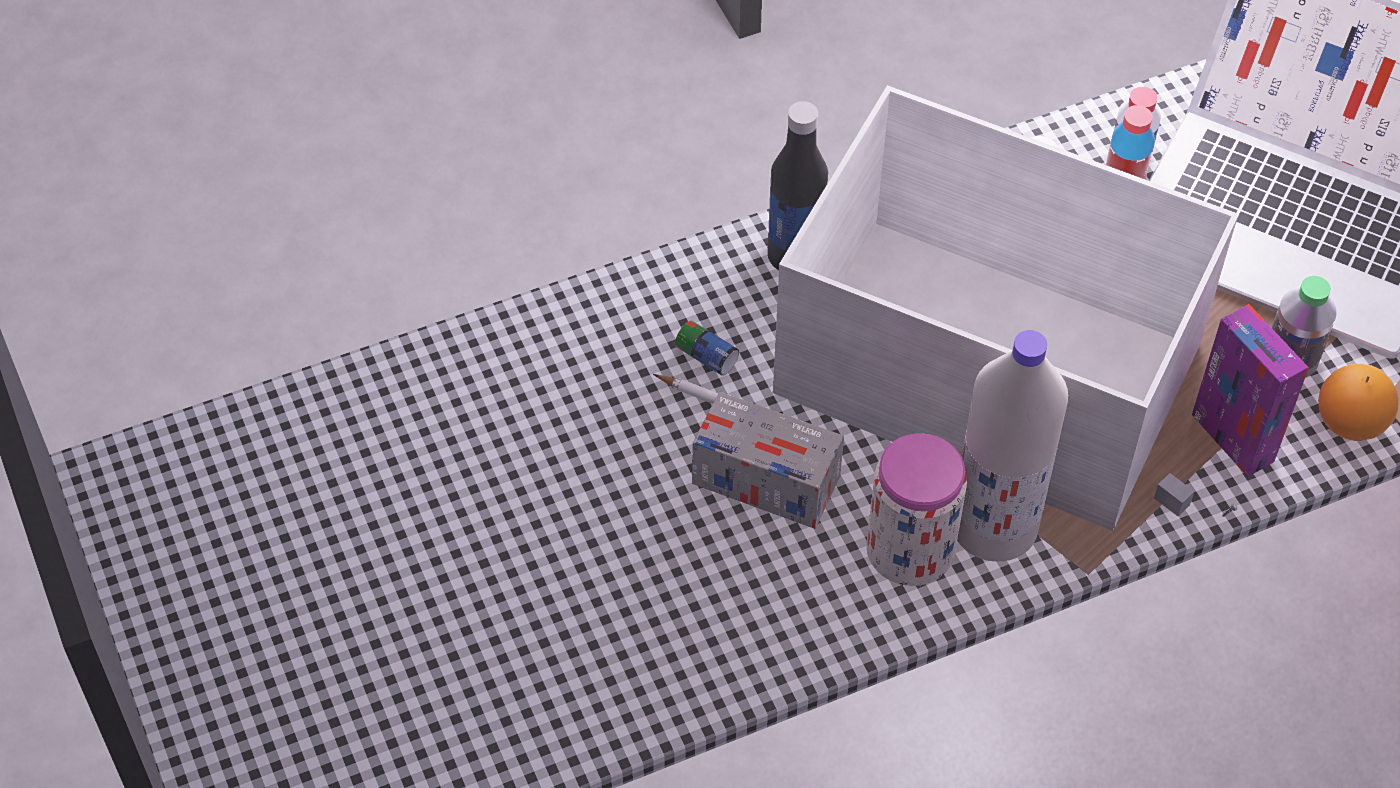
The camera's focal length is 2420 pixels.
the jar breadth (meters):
0.09
